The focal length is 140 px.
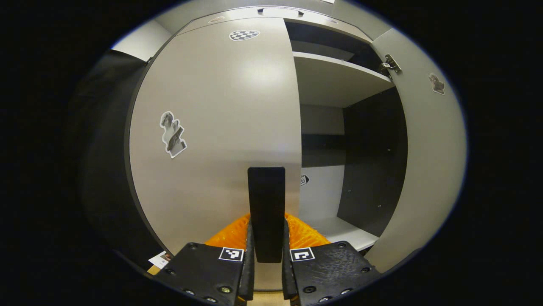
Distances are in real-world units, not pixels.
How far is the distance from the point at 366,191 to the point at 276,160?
33.5cm

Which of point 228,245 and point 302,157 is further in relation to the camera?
point 302,157

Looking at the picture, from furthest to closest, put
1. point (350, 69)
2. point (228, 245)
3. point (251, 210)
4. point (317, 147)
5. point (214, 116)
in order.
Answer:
point (317, 147), point (350, 69), point (214, 116), point (251, 210), point (228, 245)

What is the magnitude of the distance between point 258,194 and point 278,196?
1.6 cm

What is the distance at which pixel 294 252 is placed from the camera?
0.204ft

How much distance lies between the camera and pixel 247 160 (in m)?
0.14

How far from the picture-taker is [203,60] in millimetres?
125

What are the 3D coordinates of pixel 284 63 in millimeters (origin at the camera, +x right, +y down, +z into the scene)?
(18, -127, 131)

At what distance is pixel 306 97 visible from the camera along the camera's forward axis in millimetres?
341

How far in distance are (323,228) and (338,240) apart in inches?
4.23

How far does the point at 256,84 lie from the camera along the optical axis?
132 millimetres

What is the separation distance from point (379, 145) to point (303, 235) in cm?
31.0

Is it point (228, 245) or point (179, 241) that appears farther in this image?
point (179, 241)

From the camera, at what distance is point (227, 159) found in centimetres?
13.4

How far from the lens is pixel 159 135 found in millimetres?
127

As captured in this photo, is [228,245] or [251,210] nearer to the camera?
[228,245]

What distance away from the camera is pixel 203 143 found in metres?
0.13

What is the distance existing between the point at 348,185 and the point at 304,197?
165mm

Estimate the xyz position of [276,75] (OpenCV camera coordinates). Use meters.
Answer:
(0.007, -0.104, 0.132)

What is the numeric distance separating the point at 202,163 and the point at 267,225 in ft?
0.32

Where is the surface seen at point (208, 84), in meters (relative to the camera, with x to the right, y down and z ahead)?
(-0.073, -0.094, 0.128)

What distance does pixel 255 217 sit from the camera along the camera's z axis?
0.11 metres

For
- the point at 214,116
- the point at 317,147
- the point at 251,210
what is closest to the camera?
the point at 251,210
